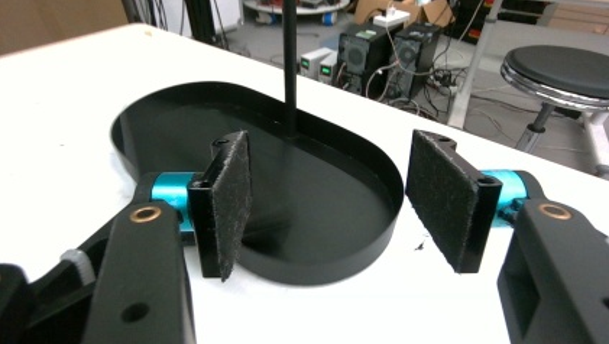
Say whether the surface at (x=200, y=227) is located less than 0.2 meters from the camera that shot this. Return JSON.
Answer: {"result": true}
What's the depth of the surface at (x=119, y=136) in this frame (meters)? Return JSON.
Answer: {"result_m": 0.305}
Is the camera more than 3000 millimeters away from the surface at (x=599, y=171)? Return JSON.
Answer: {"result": false}
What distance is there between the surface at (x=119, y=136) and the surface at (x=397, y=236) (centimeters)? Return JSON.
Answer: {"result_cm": 27.3}
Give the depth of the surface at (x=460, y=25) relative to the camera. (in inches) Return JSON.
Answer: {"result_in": 97.4}
